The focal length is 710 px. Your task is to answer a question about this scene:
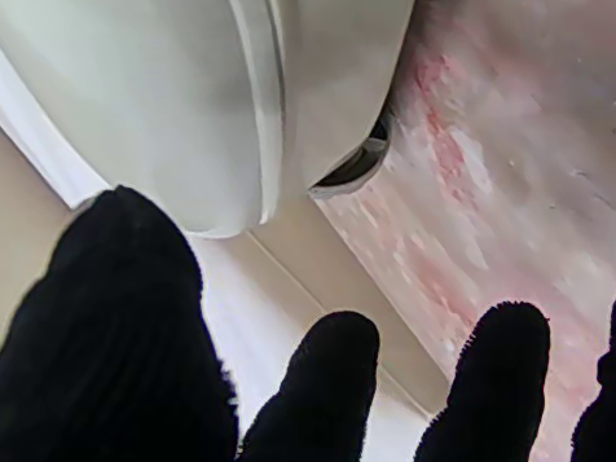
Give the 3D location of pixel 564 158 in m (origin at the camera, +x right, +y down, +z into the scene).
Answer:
(0.076, -0.021, 0.203)

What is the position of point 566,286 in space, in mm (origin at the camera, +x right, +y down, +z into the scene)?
(91, 19, 244)

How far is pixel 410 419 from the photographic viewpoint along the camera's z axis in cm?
51.8

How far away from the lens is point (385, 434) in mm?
512

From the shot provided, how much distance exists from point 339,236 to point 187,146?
341 millimetres

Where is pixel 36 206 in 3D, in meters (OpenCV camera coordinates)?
(-0.193, -0.018, 0.518)

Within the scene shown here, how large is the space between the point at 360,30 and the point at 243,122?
0.037m

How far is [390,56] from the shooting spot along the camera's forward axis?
0.198m

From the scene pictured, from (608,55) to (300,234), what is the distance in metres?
0.386

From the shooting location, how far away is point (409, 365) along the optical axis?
0.523m

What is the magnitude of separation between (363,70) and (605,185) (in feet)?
0.247

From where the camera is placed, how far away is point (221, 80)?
0.533 ft

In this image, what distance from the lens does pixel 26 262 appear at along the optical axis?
1.634 feet

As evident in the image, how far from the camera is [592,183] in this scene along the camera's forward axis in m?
0.198

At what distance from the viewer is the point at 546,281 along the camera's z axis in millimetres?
253

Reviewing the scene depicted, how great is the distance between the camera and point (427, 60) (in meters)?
0.238
